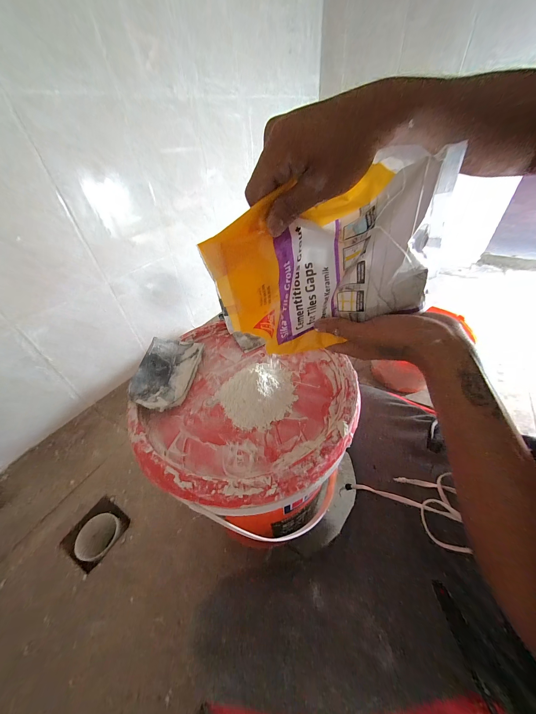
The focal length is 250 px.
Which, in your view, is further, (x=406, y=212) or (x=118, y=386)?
(x=118, y=386)

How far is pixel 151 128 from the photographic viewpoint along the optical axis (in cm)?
72.5

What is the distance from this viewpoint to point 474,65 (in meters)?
1.117

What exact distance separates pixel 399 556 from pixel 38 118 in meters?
1.071

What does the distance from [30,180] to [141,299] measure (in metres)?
0.368

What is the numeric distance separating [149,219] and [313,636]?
39.82 inches

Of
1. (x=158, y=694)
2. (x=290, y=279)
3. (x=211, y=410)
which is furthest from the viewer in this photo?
(x=158, y=694)

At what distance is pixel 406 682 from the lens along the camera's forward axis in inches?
10.26

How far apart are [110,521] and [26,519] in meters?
0.217

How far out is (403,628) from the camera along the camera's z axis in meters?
0.288

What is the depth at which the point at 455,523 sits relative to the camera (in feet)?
1.102

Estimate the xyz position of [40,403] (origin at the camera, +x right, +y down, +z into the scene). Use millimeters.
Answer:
(-663, 135, 722)

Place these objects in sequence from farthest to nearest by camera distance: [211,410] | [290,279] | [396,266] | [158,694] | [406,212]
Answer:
[158,694] > [211,410] > [290,279] > [396,266] > [406,212]

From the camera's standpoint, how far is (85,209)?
0.652m

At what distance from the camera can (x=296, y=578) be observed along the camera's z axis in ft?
1.111

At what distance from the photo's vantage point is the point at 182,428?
0.303 m

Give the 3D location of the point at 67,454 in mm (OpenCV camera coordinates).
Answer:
(-582, 283, 720)

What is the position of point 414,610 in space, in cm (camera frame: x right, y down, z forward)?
(17.7, 30.7, 30.0)

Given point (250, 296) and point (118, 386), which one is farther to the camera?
point (118, 386)

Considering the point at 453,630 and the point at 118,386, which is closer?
the point at 453,630

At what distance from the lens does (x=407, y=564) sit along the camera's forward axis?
337 millimetres

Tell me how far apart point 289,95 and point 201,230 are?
2.429ft

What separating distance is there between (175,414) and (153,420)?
0.027 meters
